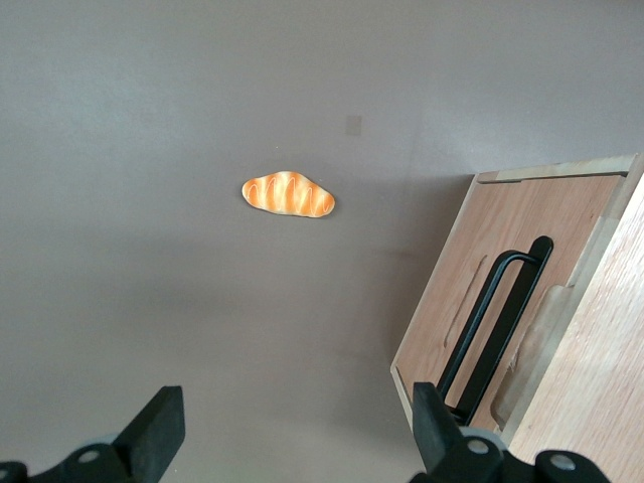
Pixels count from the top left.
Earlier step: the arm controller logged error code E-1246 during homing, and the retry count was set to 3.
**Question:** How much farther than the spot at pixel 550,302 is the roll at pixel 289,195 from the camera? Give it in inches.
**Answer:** 9.6

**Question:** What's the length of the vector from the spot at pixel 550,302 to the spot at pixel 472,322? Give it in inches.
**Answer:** 3.0

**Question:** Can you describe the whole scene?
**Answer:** An orange and cream piece of bread, which looks like a toy, lies on a plain grey surface. To the right is a light wooden cabinet or box with a black handle on its front. Two dark gripper fingers show at the bottom edge of the photo.

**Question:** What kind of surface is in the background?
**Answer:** A plain grey surface

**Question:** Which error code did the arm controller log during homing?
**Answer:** The arm controller logged error code E-1246.

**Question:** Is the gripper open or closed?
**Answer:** Open

